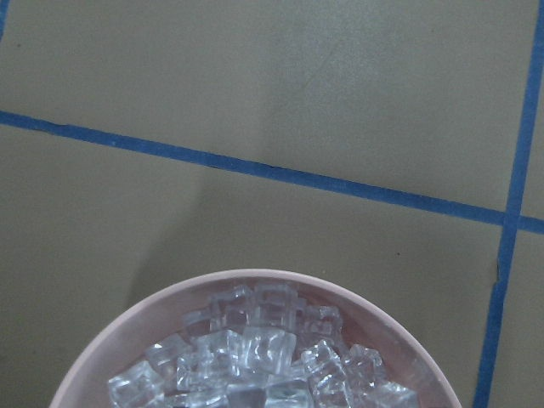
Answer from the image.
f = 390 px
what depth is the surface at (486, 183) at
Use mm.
278 millimetres
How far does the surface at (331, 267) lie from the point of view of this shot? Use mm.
277 millimetres
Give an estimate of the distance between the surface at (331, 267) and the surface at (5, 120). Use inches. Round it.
11 inches
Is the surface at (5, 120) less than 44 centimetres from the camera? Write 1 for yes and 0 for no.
1
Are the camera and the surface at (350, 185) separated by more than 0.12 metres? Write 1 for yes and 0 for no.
1
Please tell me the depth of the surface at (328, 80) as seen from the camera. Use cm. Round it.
29 centimetres
